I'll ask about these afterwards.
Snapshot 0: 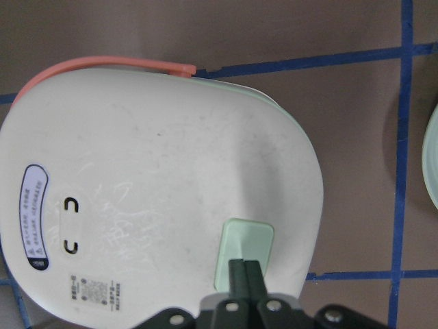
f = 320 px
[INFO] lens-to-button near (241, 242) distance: 160mm
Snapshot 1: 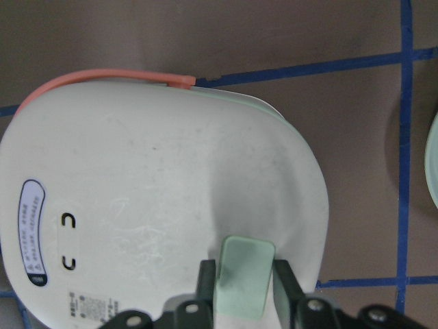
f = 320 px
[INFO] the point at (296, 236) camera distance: 156mm
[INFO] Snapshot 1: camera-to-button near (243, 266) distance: 158mm
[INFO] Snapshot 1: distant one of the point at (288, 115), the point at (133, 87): The point at (288, 115)
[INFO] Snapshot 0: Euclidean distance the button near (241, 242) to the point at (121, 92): 96mm
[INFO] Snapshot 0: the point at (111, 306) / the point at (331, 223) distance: 246mm
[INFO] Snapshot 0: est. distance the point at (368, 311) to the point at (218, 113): 342mm
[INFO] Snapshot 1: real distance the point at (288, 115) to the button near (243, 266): 194mm
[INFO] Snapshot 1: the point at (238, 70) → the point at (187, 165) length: 187mm
